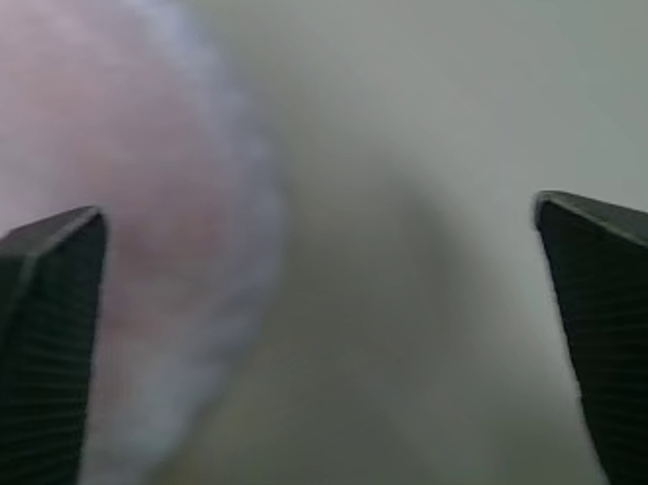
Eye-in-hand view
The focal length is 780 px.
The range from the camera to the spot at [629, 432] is 0.082 m.
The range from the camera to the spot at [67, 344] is 0.081 m.
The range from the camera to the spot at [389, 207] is 0.163 m.
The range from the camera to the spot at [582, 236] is 0.093 m.
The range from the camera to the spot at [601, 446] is 0.089 m.
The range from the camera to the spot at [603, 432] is 0.088 m.
